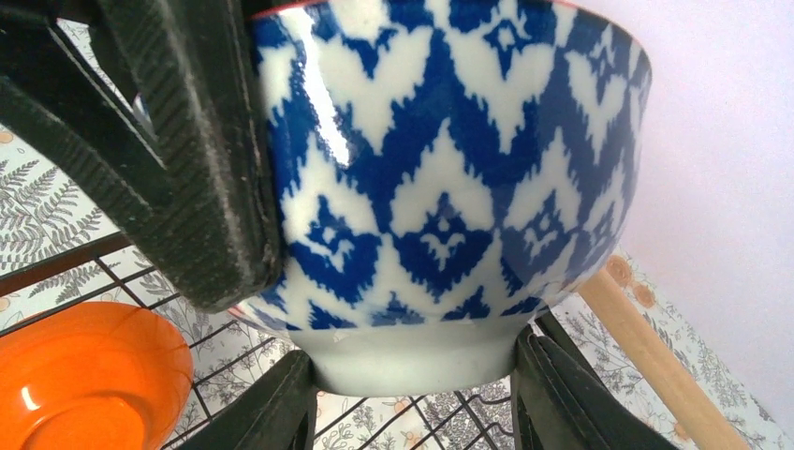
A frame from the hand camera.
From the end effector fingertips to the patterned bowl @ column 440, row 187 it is 0.057 m.
